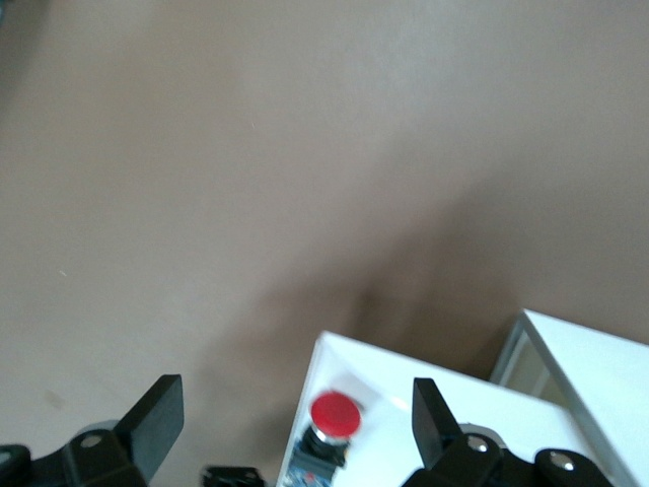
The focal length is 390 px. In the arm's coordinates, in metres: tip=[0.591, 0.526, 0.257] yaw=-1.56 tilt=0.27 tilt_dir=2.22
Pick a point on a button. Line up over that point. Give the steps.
Button: at (335, 414)
Where the gripper would land: (368, 234)
Gap right in the image ≈ -0.004 m
Gap up in the image ≈ -0.086 m
Image right, in the arm's axes = (cos(yaw), sin(yaw)) = (cos(-1.56), sin(-1.56)) = (0.011, -1.000)
Image up, in the arm's axes = (-sin(yaw), cos(yaw)) = (1.000, 0.011)
Move = gap right × image right + gap up × image up = -0.004 × (0.011, -1.000) + (-0.086) × (1.000, 0.011) = (-0.086, 0.003) m
Target = tip + move = (0.591, 0.526) + (-0.086, 0.003) = (0.505, 0.529) m
Length of the move = √((-0.086)² + 0.003²) = 0.086 m
Lined up before moving (within 0.02 m)? 0.086 ≥ 0.02, so no
